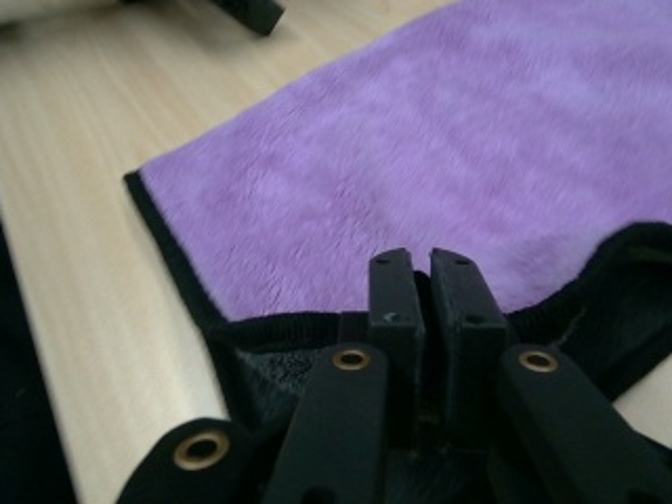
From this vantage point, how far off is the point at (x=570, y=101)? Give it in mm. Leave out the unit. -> 196
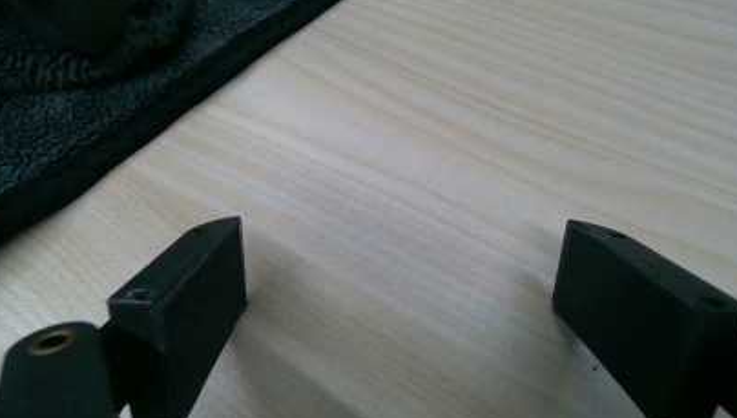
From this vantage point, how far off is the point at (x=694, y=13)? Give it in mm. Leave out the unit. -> 162
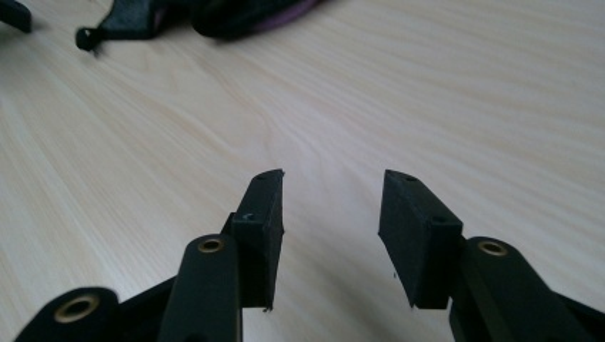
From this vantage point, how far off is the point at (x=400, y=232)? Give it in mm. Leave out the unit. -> 86
